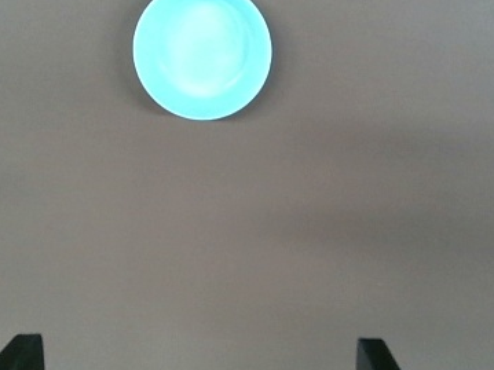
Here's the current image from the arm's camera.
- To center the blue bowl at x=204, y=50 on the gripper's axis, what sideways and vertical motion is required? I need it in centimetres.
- Shift 2.0 centimetres to the left and 11.9 centimetres up.
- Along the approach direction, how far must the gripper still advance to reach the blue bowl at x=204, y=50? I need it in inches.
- Looks like 13.9 inches.
